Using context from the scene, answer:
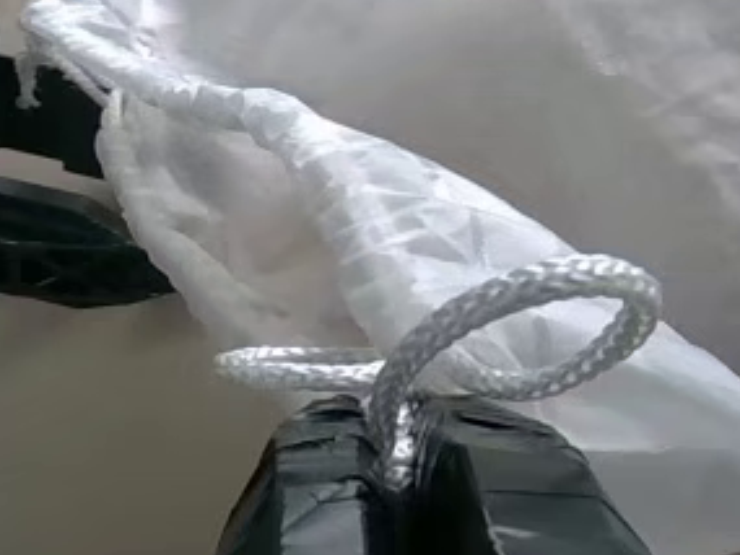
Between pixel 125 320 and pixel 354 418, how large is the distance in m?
0.165

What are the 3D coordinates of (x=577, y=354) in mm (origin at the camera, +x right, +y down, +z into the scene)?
(20, 7, 99)

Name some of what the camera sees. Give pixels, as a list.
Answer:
- drawstring bag [681, 68]

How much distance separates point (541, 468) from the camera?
0.074m

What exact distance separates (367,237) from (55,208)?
4.69 inches

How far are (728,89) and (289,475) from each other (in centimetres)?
10.8

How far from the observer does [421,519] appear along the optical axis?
7.9cm

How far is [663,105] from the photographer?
156mm

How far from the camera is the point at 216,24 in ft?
0.674

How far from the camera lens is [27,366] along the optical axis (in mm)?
243

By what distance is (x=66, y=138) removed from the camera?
0.248 meters

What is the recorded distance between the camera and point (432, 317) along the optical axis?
7.9 cm

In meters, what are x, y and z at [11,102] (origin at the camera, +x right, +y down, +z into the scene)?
(-0.087, -0.043, 0.245)

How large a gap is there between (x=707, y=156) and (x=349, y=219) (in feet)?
0.209

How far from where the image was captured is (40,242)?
20.6 centimetres
